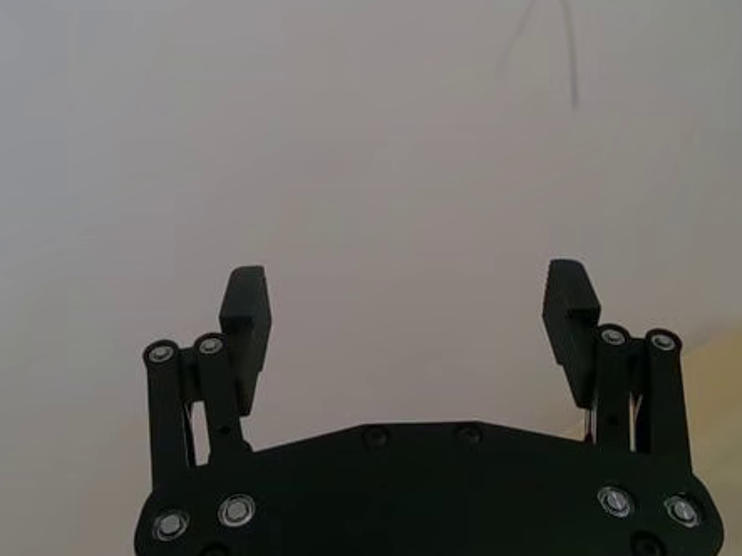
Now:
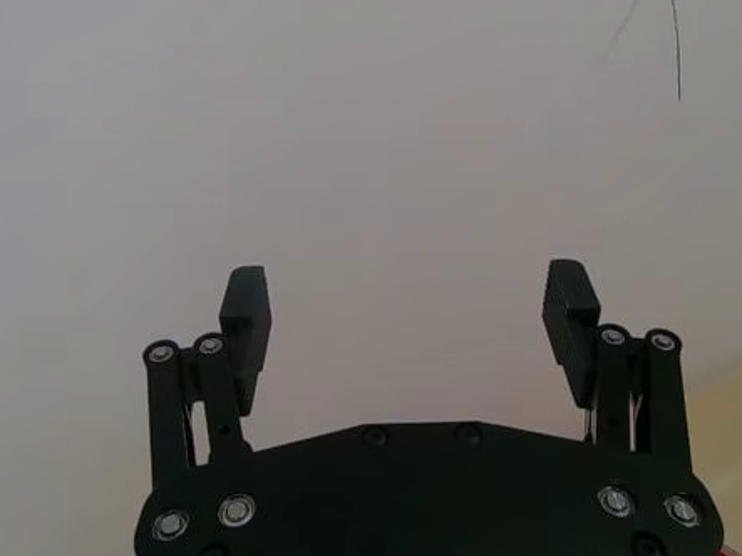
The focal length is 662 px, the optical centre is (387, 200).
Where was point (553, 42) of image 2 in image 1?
[448, 51]
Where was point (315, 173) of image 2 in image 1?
[188, 204]
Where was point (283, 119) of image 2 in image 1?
[147, 145]
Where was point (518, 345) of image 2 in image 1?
[425, 377]
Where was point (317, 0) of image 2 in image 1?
[182, 7]
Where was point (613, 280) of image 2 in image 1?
[520, 299]
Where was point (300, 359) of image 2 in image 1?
hidden
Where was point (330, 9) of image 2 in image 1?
[198, 17]
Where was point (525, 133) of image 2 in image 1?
[422, 148]
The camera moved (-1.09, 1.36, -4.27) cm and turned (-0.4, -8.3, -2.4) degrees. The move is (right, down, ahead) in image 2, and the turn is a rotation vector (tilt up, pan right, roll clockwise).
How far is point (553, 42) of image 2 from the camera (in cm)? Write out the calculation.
In image 1: (448, 51)
Lens distortion: small
With the camera's turn undone = (448, 51) rotated by (0.4, 8.3, 2.4) degrees = (553, 47)
Shift in y = 47 - 42 = 5 px, too small to triangulate
Depth by eye ~ 49.4 cm
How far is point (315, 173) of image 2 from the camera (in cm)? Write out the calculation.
In image 1: (188, 204)
Lens distortion: small
With the camera's turn undone = (188, 204) rotated by (0.4, 8.3, 2.4) degrees = (289, 193)
Shift in x = 289 - 315 = -26 px
Pixels from centre = 289 - 387 = -98 px
Depth = (focal length * move right - pixels from centre * move ahead) / shift = (662 * (-1.09) - (-98) * (-4.27)) / (-26) = (-721.58 - 418.46) / (-26) = -1140.04 / (-26) = 43.8 cm
